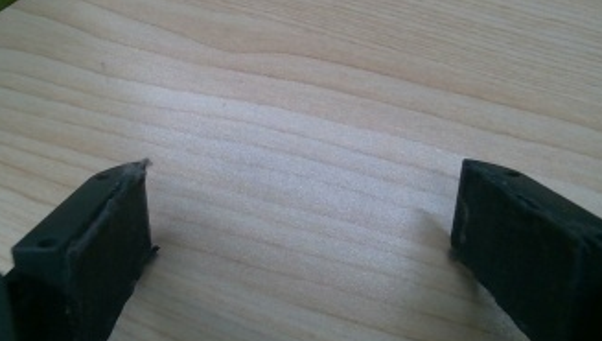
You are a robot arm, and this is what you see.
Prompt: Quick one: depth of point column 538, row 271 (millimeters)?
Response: 71

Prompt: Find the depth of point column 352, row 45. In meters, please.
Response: 0.137

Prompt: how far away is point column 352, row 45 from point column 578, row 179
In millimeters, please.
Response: 78

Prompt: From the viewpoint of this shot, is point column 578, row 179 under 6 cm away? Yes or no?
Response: no

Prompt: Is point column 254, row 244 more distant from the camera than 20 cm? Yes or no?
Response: no

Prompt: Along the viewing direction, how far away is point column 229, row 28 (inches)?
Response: 5.4

